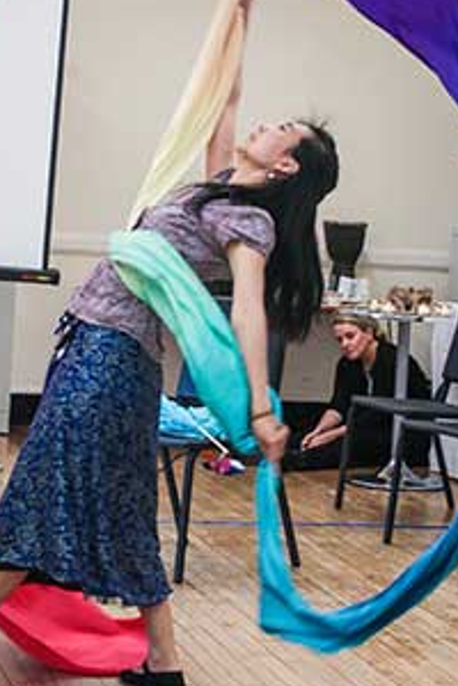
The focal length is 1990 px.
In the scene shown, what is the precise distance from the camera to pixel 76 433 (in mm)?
4659

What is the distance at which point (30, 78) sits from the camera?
8888 mm

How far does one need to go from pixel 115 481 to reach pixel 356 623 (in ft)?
2.91

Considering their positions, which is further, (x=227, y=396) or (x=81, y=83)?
(x=81, y=83)

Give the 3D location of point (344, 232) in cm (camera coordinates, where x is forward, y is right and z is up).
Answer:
(1000, 58, 56)

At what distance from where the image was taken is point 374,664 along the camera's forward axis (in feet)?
17.9

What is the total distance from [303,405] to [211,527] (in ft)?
9.28

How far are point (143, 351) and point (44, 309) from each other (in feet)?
17.4

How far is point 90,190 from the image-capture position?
390 inches

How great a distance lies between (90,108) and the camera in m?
9.87

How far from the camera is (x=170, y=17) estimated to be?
995 cm

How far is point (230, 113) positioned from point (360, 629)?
55.4 inches

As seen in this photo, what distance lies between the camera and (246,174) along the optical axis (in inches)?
183

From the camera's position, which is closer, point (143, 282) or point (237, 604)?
point (143, 282)

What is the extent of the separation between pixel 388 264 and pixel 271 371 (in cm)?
356

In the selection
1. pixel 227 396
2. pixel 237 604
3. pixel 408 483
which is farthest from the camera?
pixel 408 483

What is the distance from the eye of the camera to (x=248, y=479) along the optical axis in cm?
878

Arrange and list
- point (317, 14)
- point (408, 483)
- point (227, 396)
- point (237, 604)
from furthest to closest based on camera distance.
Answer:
1. point (317, 14)
2. point (408, 483)
3. point (237, 604)
4. point (227, 396)

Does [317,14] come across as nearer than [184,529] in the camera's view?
No

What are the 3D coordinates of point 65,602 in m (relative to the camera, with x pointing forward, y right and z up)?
(5.09, -0.42, -0.66)

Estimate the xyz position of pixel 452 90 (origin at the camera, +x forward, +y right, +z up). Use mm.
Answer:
(4109, 462, 523)

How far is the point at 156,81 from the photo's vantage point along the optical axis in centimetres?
997

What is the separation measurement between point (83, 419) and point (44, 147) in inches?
174
